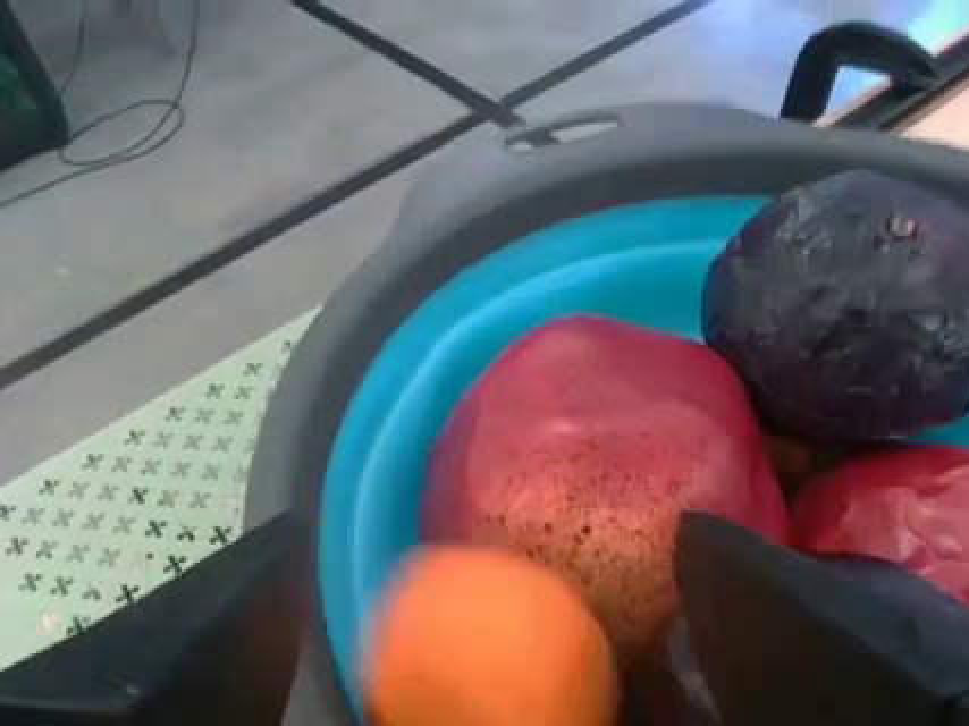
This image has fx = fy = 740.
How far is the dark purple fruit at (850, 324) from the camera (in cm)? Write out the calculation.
Physical span ≈ 6.0 cm
Endpoints: (767, 419), (956, 205)
Span in the image = √((956 − 767)² + (419 − 205)²) = 286 px
Depth = focal length × physical span / span in the image = 740 × 6.0 / 286 = 15.5 cm
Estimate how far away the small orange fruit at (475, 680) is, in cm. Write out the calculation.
Physical span ≈ 4.2 cm
Endpoints: (364, 680), (618, 680)
Span in the image = 618 − 364 = 254 px
Depth = focal length × physical span / span in the image = 740 × 4.2 / 254 = 12.2 cm
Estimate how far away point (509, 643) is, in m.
0.115
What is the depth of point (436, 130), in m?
2.281
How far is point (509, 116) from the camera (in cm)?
236.0
